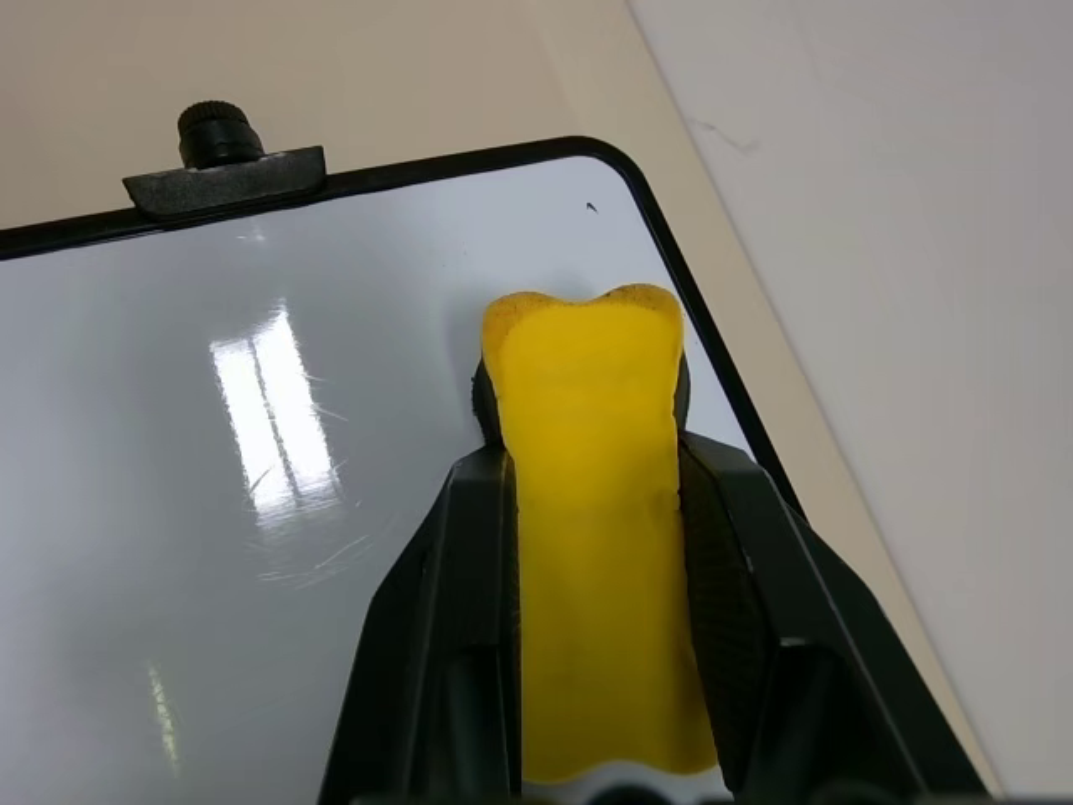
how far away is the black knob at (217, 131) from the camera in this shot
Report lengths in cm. about 10.3 centimeters
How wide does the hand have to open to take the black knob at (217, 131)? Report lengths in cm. about 1.1 centimeters
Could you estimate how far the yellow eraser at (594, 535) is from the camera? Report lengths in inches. about 3.5 inches
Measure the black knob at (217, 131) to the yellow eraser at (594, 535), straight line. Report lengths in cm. about 8.5 centimeters
